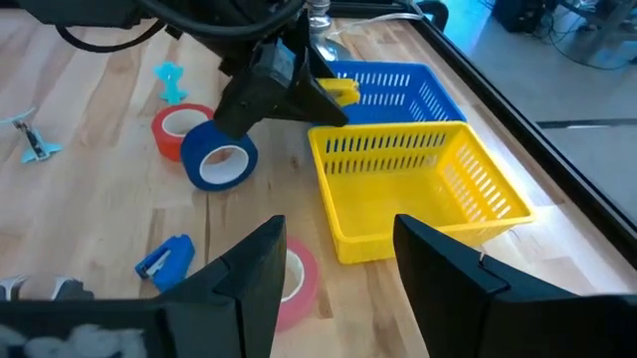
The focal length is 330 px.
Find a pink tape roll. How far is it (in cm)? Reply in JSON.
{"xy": [295, 308], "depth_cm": 20.4}
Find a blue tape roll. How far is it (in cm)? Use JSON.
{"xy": [217, 177], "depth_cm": 28.3}
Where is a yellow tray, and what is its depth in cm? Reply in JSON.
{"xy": [416, 169], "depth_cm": 32.9}
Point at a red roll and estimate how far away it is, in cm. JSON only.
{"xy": [177, 118], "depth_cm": 32.4}
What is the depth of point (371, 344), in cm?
21.7
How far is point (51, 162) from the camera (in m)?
0.29
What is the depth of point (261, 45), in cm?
18.9
